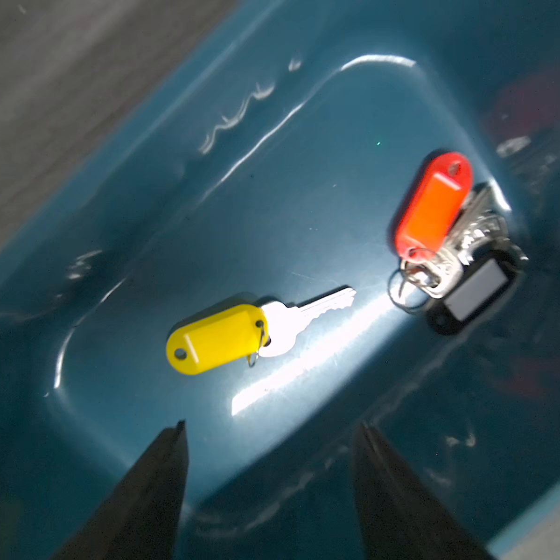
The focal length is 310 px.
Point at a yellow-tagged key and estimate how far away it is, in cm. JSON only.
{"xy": [228, 335], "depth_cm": 13.9}
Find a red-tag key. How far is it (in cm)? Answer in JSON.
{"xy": [446, 181], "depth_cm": 13.7}
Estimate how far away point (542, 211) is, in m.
0.135
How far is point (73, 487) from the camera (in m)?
0.132
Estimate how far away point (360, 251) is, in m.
0.143
